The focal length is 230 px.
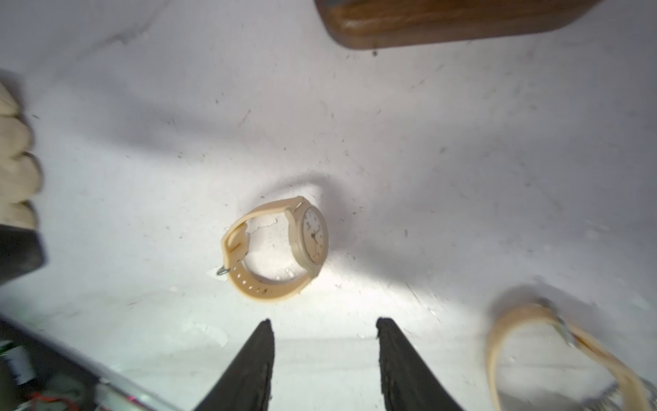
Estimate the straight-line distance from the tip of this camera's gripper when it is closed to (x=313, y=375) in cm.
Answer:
8.8

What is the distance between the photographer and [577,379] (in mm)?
119

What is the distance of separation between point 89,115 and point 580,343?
0.341 meters

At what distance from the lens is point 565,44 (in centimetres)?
10.5

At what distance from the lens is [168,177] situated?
169 millimetres

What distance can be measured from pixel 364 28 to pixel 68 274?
0.310m

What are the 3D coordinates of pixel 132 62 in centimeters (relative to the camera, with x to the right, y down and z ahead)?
(-13.9, -9.3, 16.7)

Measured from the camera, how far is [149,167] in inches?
6.81

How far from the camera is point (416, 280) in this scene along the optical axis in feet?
0.438

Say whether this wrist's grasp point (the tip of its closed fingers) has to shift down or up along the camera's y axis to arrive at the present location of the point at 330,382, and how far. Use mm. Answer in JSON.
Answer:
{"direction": "down", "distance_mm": 63}

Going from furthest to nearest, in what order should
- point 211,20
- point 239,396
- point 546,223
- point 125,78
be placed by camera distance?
point 125,78, point 211,20, point 546,223, point 239,396

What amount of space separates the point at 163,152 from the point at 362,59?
0.490ft

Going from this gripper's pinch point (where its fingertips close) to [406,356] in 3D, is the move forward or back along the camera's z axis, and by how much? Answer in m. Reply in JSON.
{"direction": "back", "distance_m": 0.023}

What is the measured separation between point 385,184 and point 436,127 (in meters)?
0.038

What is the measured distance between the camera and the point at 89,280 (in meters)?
0.206

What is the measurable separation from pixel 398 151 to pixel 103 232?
0.796 ft

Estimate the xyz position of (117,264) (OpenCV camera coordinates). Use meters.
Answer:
(-0.175, 0.050, 0.194)

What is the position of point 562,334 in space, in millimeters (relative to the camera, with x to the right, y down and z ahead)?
(118, 62, 114)

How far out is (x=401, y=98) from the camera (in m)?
0.124

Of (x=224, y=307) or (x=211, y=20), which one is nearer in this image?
(x=211, y=20)

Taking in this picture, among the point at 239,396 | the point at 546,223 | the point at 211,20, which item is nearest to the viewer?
the point at 239,396

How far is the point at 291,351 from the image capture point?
0.526 ft

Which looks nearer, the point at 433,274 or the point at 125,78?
the point at 433,274

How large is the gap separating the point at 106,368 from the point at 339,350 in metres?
0.230

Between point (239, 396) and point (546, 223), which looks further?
point (546, 223)

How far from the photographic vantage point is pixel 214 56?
0.488ft

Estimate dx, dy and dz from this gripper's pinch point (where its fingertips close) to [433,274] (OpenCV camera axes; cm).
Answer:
(6.1, -1.2, 3.5)
